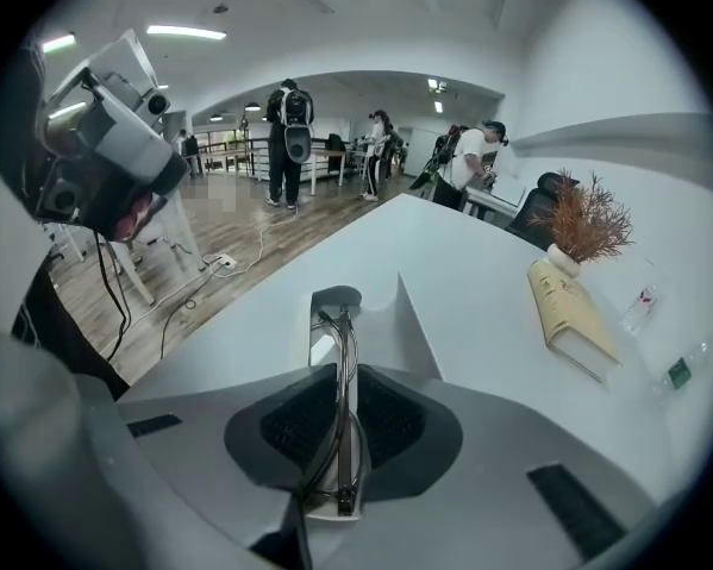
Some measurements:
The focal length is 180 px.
Q1. Depth reading at the surface at (310, 221)? Answer in feet. No need to be exact. Leave out the unit.
A1. 7

Q2. Depth of the surface at (298, 219) from the viewer? Answer in feet. No need to be exact. Leave out the unit.
A2. 7

Q3. Say which is nearer to the lens: the surface at (483, 365) or the surface at (219, 232).
A3. surface at (483, 365)

Q4. At what distance from the camera does the surface at (252, 157) appear? Answer in feet. No need to be exact. Leave out the unit.
A4. 11

Q5. Could you check which is nearer to the camera, the surface at (423, 237) or the surface at (320, 290)?
A5. surface at (320, 290)

Q6. Determine the distance from the surface at (320, 290) to the surface at (219, 232). Answer in feet. No need to be exact. Leave out the unit.
A6. 7

Q7. For the log: distance between the surface at (252, 157) and the surface at (310, 221)? Answer in feet. No need to be exact. Leave out the unit.
A7. 10

